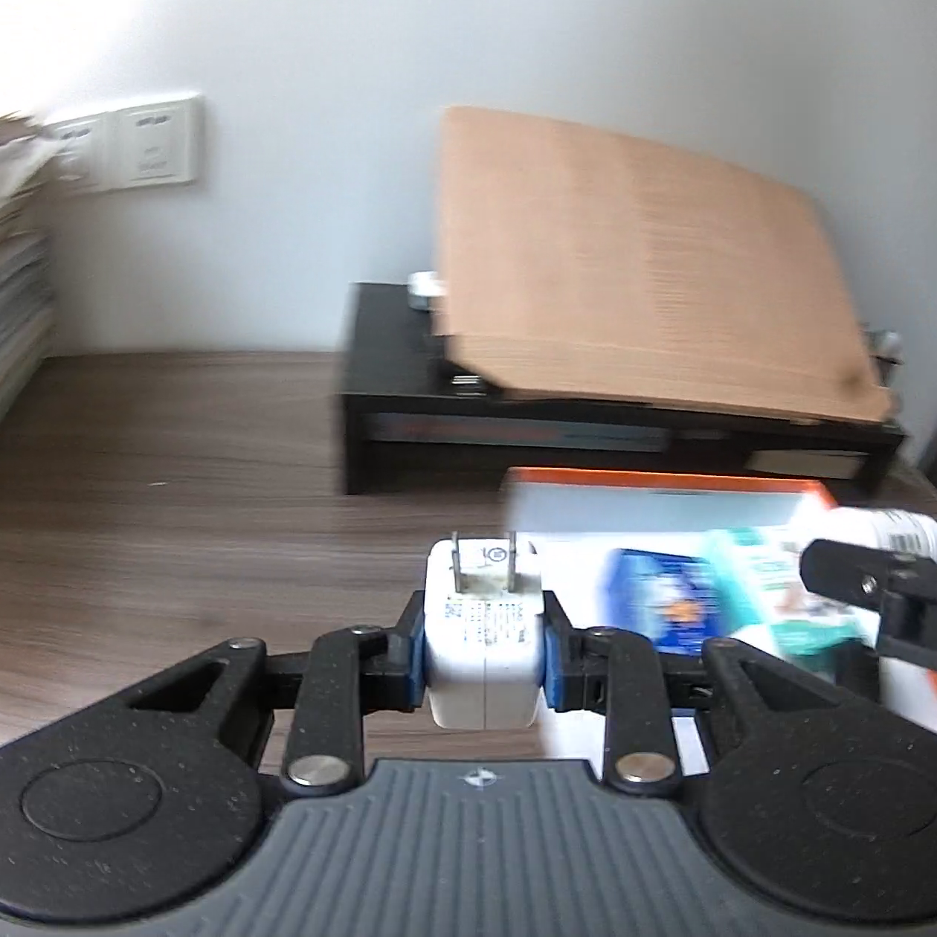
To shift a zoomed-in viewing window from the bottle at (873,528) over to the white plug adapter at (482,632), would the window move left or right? Left.
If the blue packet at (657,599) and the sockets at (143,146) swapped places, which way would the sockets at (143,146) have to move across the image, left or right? Right.
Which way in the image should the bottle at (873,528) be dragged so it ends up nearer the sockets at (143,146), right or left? Left.
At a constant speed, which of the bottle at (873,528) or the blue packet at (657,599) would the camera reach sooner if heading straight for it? The bottle.
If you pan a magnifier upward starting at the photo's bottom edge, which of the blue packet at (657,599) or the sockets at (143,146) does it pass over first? The blue packet.
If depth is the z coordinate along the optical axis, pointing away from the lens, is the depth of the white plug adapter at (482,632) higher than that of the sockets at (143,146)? No.
